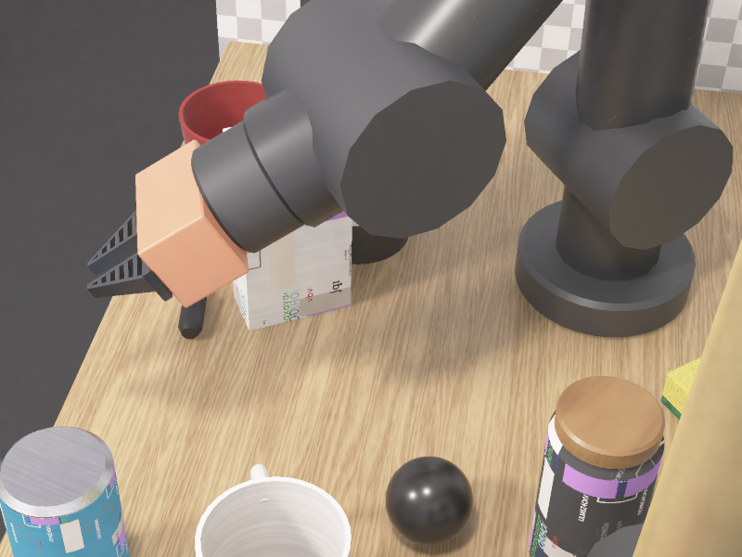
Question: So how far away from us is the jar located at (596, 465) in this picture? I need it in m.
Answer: 0.74 m

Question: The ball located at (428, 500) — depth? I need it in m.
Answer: 0.81 m

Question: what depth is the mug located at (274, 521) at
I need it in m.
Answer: 0.78 m

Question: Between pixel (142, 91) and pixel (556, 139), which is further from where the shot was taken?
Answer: pixel (142, 91)

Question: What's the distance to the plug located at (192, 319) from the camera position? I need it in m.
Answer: 0.97 m

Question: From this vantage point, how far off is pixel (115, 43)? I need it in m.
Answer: 2.89 m

